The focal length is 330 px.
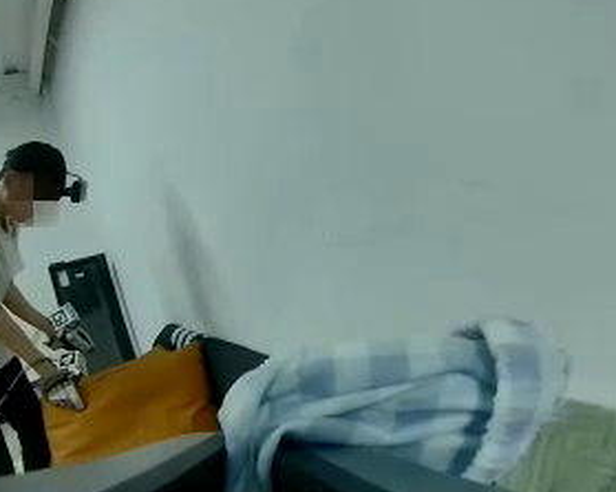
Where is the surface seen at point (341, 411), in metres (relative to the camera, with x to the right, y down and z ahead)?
(0.011, 0.050, 0.095)

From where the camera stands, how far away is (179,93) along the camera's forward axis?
0.89 metres

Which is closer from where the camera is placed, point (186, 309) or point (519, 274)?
point (519, 274)

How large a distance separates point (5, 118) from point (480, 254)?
138.54 inches

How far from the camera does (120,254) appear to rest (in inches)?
67.16

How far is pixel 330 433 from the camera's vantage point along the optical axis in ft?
0.30

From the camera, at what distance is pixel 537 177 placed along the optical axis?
37.5cm

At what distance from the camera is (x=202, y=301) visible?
42.72 inches

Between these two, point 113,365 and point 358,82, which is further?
point 113,365

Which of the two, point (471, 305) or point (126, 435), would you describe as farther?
point (126, 435)

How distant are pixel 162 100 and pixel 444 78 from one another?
87.7 centimetres

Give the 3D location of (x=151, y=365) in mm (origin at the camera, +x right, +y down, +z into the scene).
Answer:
(-498, 384, 951)

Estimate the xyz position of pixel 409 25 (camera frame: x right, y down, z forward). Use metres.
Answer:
(0.151, -0.311, 0.433)

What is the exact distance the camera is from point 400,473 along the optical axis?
74mm

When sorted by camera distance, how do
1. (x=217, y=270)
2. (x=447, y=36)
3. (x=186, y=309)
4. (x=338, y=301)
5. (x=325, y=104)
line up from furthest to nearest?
1. (x=186, y=309)
2. (x=217, y=270)
3. (x=338, y=301)
4. (x=325, y=104)
5. (x=447, y=36)

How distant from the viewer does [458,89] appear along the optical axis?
41.7 cm

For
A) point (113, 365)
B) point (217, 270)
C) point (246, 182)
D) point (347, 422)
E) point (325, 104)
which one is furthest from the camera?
point (113, 365)

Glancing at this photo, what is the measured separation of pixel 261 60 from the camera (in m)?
0.64

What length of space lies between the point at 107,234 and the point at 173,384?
129.1 centimetres

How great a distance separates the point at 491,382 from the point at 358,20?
55.3 cm

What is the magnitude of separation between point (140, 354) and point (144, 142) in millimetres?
1476

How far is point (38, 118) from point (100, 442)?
2.95m

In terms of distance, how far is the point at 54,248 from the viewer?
230.7 centimetres
